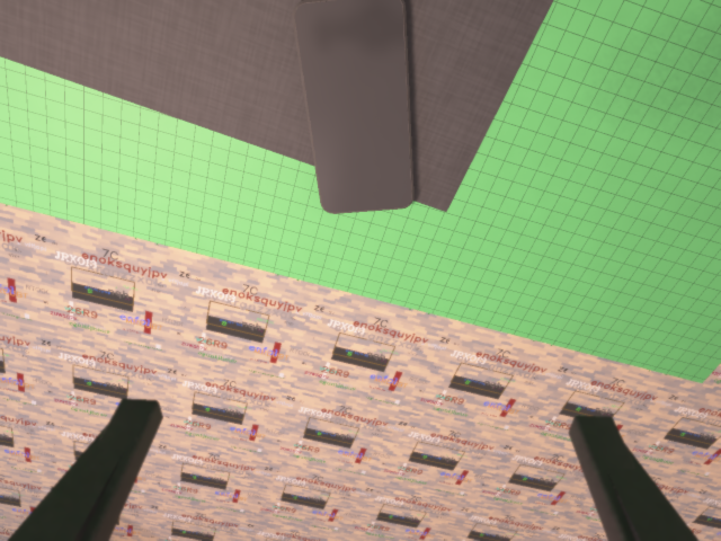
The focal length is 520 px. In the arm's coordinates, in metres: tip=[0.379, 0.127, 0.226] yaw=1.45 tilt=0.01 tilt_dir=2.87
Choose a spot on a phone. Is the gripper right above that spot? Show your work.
Phone: pixel (357, 102)
Spot straight below the gripper: (373, 117)
Error right in the image ≈ -0.011 m
Error up in the image ≈ 0.011 m
Image right, in the arm's axes = (cos(yaw), sin(yaw)) = (cos(1.45), sin(1.45)) = (0.121, 0.993)
Image up, in the arm's axes = (-sin(yaw), cos(yaw)) = (-0.993, 0.121)
Move = error right * image right + error up * image up = -0.011 * (0.121, 0.993) + 0.011 * (-0.993, 0.121) = (-0.012, -0.010) m
Target = tip + move = (0.379, 0.127) + (-0.012, -0.010) = (0.367, 0.117) m
Distance to move = sqrt((-0.012)^2 + (-0.010)^2) = 0.016 m
Lined up (within 0.02 m)? 0.016 < 0.02, so yes
